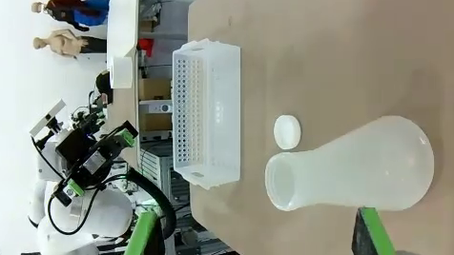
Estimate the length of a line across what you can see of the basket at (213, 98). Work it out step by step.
Physical size ~ 28.1 cm
Edge pixels: (206, 39), (206, 188)
Size in the image = 188 - 39 = 149 px
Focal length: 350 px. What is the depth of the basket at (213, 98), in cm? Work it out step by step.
Distance from the camera = focal length * physical size / size in the image = 350 * 28.1 / 149 = 66.0 cm
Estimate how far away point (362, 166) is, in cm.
28.5
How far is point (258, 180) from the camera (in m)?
0.622
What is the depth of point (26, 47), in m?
3.300
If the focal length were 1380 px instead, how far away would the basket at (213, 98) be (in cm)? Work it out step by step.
Distance from the camera = focal length * physical size / size in the image = 1380 * 28.1 / 149 = 260.3 cm
